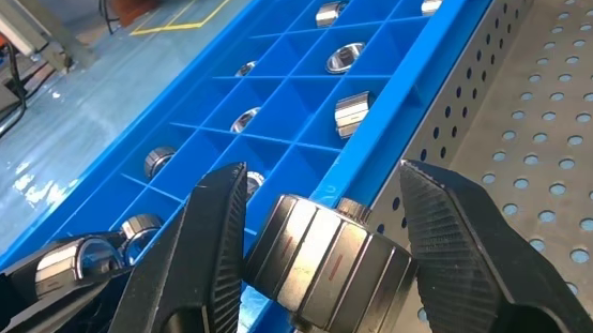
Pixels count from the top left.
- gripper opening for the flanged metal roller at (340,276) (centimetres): 3.4
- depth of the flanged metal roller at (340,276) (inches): 3.5
